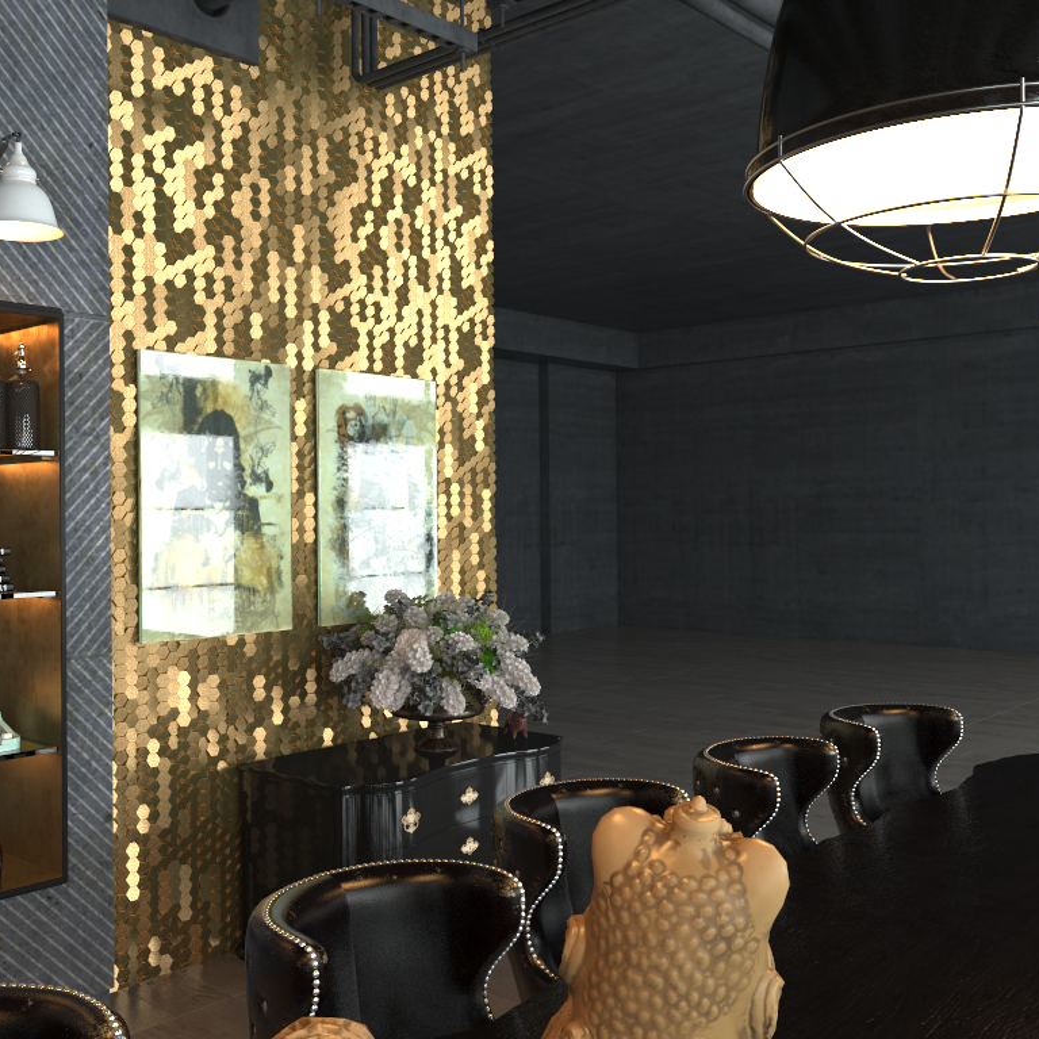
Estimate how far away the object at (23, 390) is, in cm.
382.7
